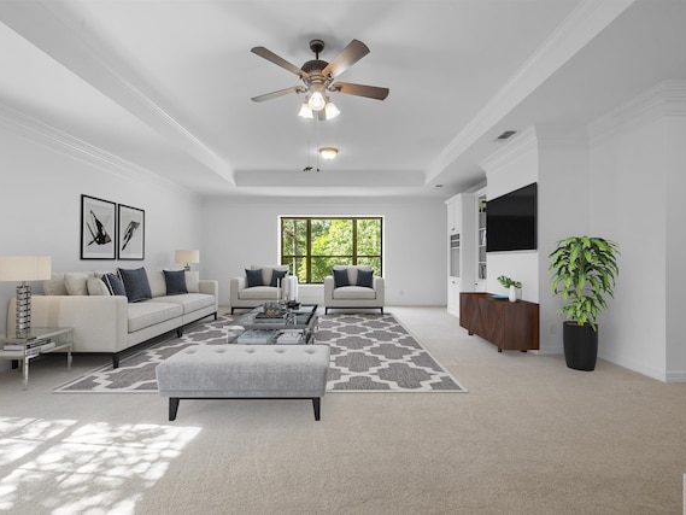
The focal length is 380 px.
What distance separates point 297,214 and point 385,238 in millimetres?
2146

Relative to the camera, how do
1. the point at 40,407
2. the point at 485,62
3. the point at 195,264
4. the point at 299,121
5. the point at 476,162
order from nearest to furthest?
the point at 40,407 < the point at 485,62 < the point at 299,121 < the point at 476,162 < the point at 195,264

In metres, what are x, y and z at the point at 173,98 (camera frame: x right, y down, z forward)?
(-1.80, -1.68, 4.05)

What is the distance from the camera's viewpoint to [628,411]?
2669mm

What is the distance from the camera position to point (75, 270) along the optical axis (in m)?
4.86

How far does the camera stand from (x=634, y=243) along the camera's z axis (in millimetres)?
3693

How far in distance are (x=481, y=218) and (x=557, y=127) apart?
2688 millimetres

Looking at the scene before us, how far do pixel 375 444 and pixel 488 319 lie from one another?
2.98 meters

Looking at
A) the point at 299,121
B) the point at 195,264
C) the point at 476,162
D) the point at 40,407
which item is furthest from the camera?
the point at 195,264

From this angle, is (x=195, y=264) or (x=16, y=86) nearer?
(x=16, y=86)

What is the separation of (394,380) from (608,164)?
3208 millimetres

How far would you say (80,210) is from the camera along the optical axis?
16.0 ft

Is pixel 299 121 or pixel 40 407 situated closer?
pixel 40 407

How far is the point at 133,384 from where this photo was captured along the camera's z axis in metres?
3.27

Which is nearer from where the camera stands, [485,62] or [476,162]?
[485,62]

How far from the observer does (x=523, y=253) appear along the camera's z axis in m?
4.72

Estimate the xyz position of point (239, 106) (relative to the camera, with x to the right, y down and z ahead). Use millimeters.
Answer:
(-1164, -1693, 4307)

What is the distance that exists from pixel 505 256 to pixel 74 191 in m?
5.63

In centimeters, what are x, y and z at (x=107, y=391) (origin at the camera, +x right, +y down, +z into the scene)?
(-189, 108, 309)

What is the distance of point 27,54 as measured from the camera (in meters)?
2.71

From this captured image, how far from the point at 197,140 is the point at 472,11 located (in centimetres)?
414

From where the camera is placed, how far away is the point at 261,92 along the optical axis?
3937 millimetres

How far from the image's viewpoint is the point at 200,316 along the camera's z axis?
19.4 feet
